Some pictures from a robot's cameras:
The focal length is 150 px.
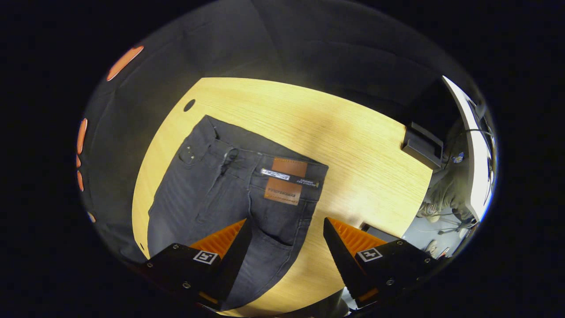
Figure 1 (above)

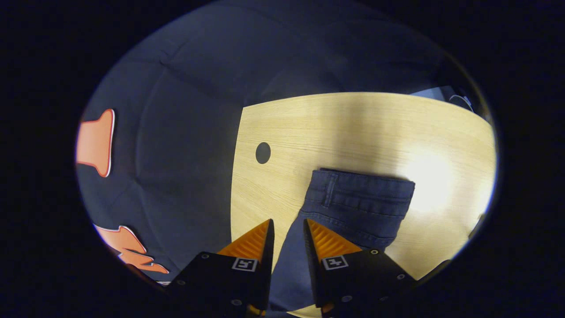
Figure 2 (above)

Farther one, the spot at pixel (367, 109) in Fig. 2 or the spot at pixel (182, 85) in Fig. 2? spot at pixel (182, 85) in Fig. 2
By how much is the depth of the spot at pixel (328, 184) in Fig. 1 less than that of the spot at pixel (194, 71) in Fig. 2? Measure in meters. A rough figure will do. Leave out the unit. 0.06
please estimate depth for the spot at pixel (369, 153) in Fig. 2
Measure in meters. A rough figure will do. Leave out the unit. 0.19
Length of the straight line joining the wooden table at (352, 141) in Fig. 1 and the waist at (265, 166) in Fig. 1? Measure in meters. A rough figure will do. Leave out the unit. 0.14
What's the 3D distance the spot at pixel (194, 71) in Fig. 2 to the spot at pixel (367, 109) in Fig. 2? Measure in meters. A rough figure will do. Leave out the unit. 0.42
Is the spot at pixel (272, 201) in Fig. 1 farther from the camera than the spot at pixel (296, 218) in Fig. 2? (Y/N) N.
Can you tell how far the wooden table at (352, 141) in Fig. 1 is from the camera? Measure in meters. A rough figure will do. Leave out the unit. 0.20
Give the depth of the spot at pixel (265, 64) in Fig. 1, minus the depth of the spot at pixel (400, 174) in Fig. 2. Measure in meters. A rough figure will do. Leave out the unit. 0.39
